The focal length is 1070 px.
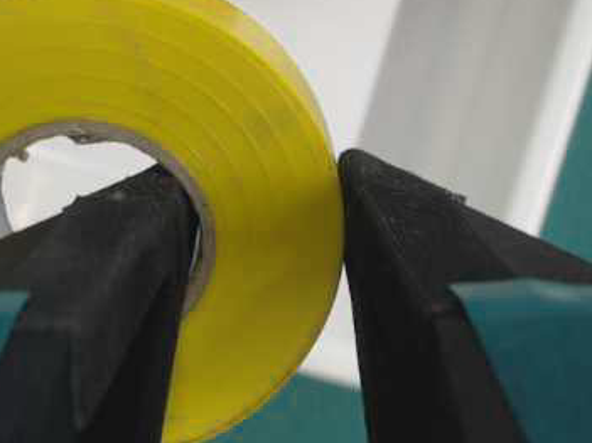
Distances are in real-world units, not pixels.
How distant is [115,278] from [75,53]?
41 mm

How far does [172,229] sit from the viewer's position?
0.458ft

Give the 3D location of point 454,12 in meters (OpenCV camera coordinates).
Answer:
(0.041, -0.054, 0.278)

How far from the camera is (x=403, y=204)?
13.1 centimetres

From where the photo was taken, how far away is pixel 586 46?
24.4 centimetres

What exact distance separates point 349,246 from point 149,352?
0.124 ft

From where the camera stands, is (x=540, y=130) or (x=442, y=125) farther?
(x=442, y=125)

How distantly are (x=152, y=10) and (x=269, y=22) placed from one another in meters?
0.147

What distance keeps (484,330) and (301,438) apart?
220 millimetres

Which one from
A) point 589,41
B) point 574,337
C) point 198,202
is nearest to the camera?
point 574,337

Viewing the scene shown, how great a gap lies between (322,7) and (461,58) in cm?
3.8

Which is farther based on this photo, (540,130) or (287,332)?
(540,130)

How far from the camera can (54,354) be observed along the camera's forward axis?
84 mm

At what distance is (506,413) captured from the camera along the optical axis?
80 millimetres

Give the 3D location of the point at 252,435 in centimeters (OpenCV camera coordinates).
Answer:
(-1.2, 5.9, 30.1)

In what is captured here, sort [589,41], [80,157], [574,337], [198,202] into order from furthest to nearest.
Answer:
[80,157] → [589,41] → [198,202] → [574,337]

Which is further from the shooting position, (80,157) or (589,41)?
(80,157)

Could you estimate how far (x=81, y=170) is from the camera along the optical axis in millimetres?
279

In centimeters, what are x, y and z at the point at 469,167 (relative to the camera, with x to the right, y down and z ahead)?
(4.3, -1.3, 26.7)

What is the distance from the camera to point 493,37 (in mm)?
268

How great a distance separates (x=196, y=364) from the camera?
0.155m

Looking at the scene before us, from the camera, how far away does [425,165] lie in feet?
0.928
